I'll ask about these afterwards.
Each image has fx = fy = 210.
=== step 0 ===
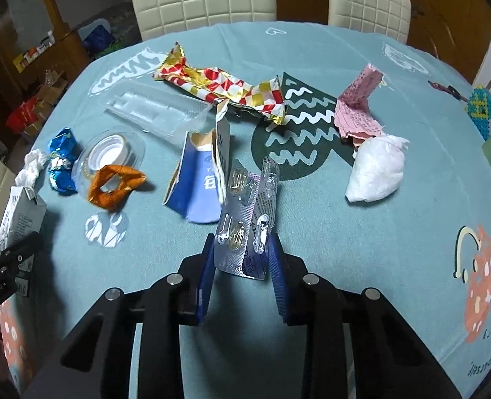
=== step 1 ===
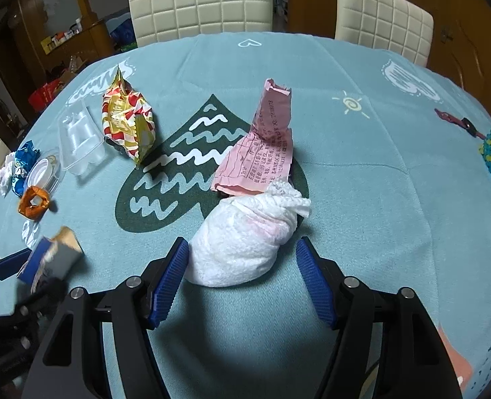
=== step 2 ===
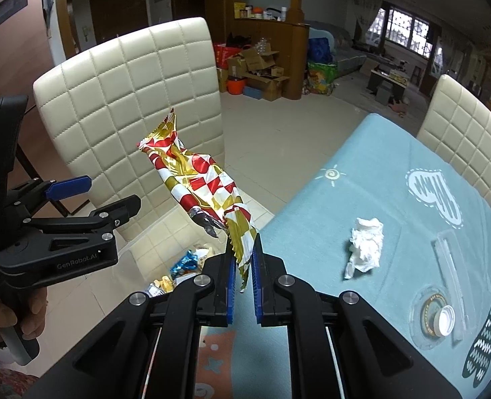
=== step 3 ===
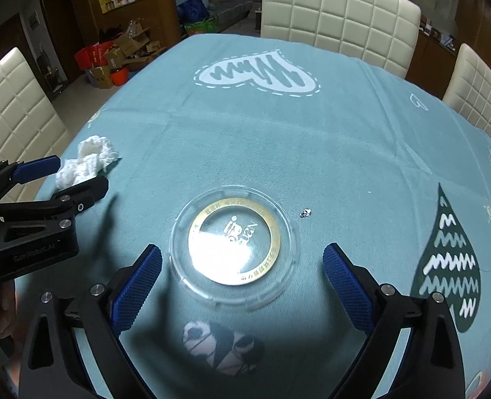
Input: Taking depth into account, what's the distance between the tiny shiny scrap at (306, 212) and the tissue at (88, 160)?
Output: It's about 0.186 m.
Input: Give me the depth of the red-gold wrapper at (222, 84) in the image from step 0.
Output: I'd estimate 0.203 m.
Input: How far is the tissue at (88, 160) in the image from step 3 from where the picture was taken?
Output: It's 0.140 m away.
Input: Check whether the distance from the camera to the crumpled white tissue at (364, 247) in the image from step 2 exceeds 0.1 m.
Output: Yes.
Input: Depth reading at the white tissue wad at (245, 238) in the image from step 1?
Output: Roughly 0.102 m from the viewpoint.
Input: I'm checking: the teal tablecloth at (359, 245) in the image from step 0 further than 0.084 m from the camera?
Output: Yes.
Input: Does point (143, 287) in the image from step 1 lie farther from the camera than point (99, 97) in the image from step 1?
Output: No.
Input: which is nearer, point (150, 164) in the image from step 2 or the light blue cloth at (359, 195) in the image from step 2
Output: The nearer one is the light blue cloth at (359, 195) in the image from step 2.
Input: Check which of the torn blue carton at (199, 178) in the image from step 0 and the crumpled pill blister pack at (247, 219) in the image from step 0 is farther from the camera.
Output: The torn blue carton is deeper.
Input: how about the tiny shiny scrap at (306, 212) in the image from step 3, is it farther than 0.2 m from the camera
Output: No.
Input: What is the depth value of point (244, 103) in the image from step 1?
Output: I'd estimate 0.198 m.
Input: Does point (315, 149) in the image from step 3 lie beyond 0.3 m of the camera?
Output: No.
